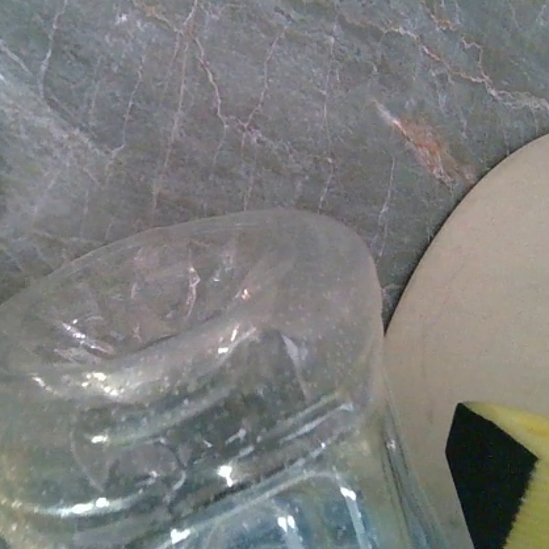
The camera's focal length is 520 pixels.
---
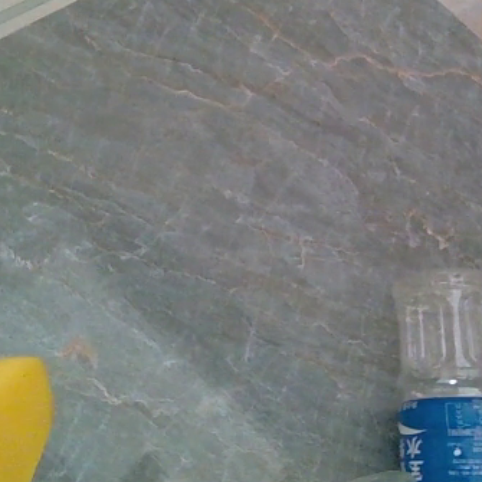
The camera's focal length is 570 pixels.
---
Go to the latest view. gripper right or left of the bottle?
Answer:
left
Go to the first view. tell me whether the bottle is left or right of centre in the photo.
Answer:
left
